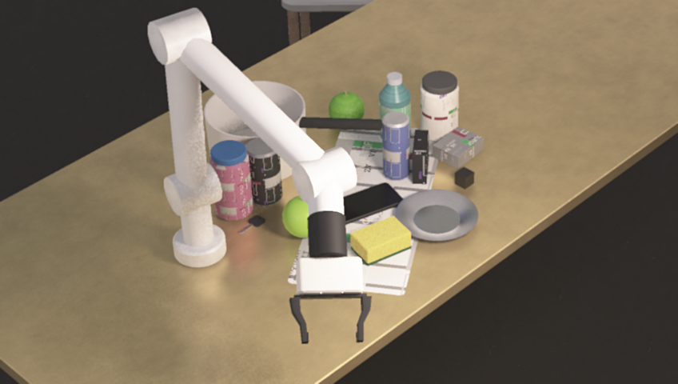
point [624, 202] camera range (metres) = 3.87
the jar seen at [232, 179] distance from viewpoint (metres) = 2.70
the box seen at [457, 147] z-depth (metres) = 2.88
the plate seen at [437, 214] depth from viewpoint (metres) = 2.76
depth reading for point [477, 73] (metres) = 3.15
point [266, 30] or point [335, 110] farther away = point [266, 30]
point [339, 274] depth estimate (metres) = 2.30
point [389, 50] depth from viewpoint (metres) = 3.24
